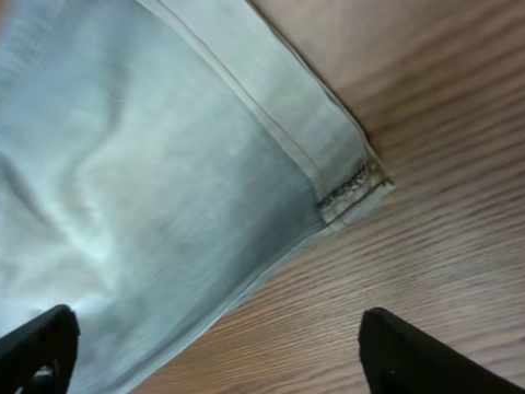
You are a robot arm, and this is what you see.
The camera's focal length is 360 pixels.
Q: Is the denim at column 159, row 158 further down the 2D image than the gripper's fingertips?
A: Nope
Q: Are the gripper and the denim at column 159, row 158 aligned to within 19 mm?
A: Nope
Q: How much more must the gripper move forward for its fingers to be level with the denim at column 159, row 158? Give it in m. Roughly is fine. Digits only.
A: 0.14
